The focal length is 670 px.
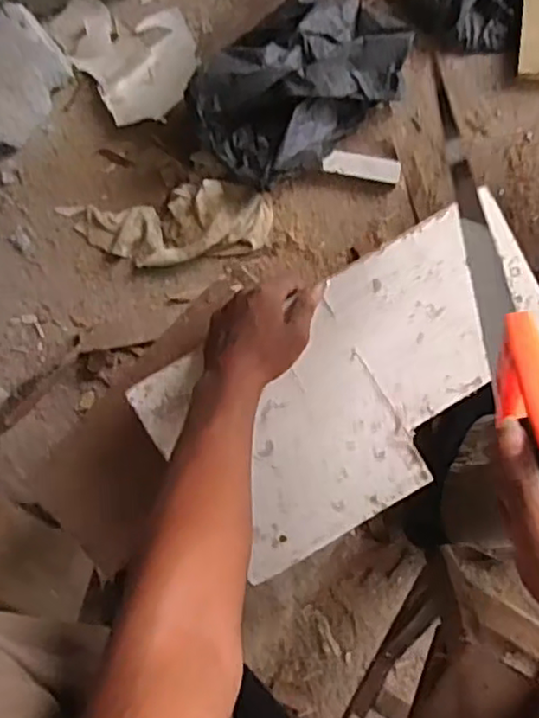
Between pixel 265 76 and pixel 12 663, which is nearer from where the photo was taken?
pixel 12 663

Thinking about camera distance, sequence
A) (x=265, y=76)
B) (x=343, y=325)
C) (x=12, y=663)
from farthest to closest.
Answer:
(x=265, y=76), (x=343, y=325), (x=12, y=663)

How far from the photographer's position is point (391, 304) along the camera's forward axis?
622 mm

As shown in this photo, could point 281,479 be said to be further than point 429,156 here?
No

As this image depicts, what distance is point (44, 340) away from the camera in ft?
3.11

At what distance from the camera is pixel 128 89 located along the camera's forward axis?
93.4cm

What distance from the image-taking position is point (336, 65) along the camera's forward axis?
0.82m

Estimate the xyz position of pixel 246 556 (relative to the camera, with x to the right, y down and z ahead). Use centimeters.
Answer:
(-1.4, 12.4, 42.2)

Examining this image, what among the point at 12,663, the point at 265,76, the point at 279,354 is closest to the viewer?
the point at 12,663

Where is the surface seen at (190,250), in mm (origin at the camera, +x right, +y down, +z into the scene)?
(-103, -144, 898)

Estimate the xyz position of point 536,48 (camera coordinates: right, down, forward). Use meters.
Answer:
(0.340, -0.394, 0.843)

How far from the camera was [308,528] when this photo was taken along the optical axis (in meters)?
0.65

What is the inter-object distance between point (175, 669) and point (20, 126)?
0.82 meters

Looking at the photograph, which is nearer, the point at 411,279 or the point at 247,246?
the point at 411,279

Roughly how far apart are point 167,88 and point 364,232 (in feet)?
1.11

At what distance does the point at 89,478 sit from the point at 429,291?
1.312 ft

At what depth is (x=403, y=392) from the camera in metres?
0.63

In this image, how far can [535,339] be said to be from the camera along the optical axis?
1.246 feet

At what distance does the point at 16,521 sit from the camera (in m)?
0.92

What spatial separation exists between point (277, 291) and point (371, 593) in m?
0.50

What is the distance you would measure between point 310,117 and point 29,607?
748mm

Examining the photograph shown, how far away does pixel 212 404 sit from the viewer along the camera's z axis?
523 mm

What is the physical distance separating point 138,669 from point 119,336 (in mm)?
648
